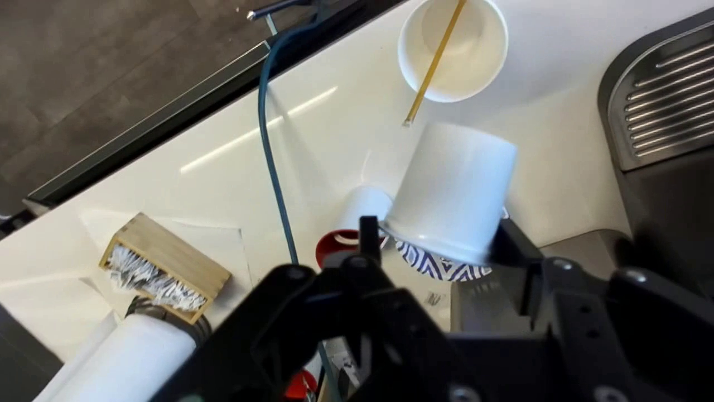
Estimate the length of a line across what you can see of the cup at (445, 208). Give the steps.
Actual size ≈ 5.1 cm
Edges: (430, 252), (473, 129)
Size in pixels = sqrt((473 - 430)^2 + (252 - 129)^2) = 130 px
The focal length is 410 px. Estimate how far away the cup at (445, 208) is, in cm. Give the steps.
Depth = focal length * actual size / size in pixels = 410 * 5.1 / 130 = 16.1 cm
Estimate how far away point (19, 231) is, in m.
0.722
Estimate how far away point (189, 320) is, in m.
0.635
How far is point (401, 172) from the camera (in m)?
0.526
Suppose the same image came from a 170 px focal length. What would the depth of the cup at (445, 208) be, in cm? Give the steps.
Depth = focal length * actual size / size in pixels = 170 * 5.1 / 130 = 6.7 cm
